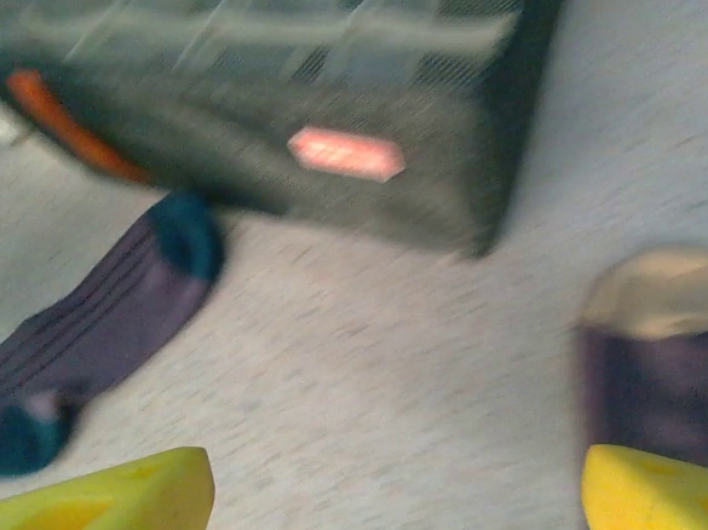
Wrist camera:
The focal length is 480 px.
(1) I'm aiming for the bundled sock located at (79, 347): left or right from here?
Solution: Left
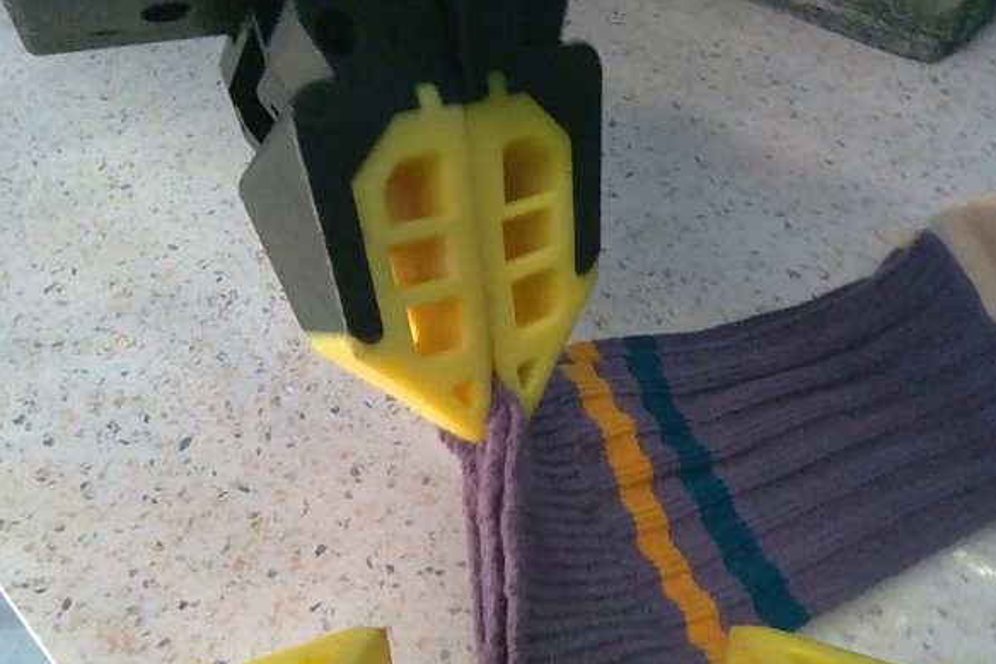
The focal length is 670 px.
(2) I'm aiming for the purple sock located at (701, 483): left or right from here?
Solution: Right
